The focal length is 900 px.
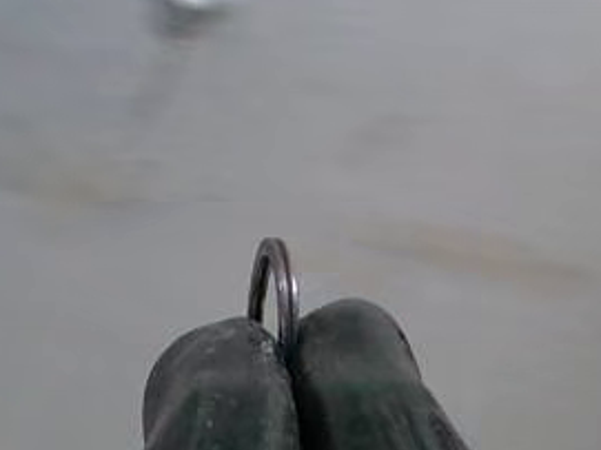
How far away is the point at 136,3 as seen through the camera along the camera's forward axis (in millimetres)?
598

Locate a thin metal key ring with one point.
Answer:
(276, 278)

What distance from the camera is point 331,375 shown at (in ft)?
0.261

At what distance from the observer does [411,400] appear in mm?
75

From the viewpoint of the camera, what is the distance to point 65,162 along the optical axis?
613 millimetres
